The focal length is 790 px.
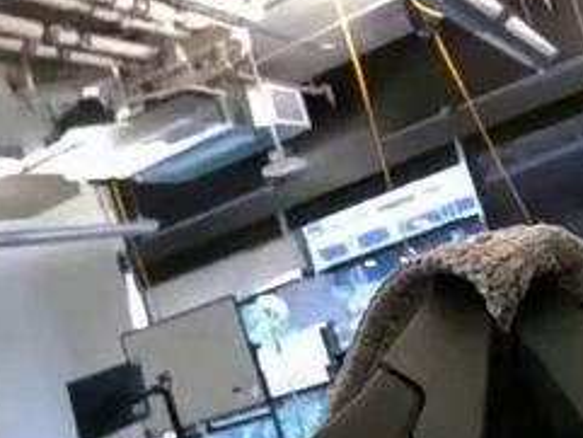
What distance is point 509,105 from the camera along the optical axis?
13.246 feet

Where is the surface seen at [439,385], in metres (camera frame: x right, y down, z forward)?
(0.013, 0.015, 0.070)

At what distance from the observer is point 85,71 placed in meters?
3.48

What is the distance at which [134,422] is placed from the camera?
395.6 cm

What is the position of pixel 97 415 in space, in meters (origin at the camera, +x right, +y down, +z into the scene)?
(-0.870, 0.899, 3.857)

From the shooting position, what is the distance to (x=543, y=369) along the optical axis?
0.07 meters

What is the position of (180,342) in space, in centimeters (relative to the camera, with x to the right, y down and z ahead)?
(-55.5, 63.4, 425.1)

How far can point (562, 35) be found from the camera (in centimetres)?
393.5

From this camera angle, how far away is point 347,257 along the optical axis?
4.38 metres

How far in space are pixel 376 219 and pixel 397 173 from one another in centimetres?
28.1

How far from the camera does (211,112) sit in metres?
3.79

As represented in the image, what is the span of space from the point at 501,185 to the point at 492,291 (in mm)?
4123

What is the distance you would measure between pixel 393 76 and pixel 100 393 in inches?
85.96

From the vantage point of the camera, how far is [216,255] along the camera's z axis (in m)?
4.61

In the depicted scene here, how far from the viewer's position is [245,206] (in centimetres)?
455.3
